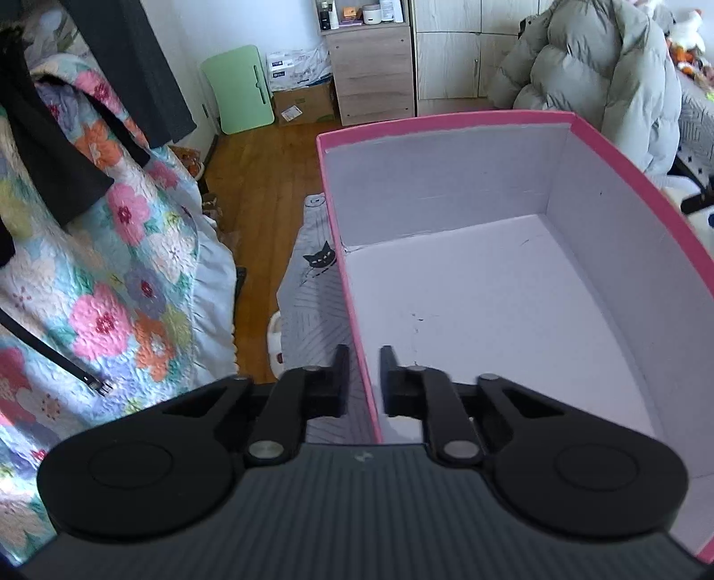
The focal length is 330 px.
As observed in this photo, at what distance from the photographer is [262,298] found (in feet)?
3.78

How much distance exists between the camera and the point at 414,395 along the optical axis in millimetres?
91

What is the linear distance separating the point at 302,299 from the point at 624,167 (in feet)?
0.84

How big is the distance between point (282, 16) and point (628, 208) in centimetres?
206.0

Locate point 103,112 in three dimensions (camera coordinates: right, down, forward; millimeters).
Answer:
(-619, -391, 549)

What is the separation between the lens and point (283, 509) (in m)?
0.04

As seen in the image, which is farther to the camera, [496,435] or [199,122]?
[199,122]

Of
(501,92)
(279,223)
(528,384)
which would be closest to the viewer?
(528,384)

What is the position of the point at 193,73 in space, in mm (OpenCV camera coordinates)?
(-1044, -1260, 1613)

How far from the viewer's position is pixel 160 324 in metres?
0.70

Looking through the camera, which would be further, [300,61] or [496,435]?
[300,61]

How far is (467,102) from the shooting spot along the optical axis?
1742 mm

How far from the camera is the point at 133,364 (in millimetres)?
570

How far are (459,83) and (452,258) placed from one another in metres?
1.82

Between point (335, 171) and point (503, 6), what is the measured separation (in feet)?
6.14

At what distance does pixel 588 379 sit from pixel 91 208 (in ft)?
2.85

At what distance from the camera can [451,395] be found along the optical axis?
8.0 cm

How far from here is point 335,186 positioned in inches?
8.80

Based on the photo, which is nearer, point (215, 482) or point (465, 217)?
point (215, 482)

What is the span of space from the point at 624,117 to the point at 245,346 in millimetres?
1268

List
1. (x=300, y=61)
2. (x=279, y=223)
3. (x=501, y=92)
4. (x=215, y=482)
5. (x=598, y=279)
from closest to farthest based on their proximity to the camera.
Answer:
1. (x=215, y=482)
2. (x=598, y=279)
3. (x=501, y=92)
4. (x=279, y=223)
5. (x=300, y=61)

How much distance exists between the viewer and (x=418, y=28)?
1.37 meters

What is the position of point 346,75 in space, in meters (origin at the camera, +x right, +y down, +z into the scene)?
(-0.077, -1.096, 1.594)
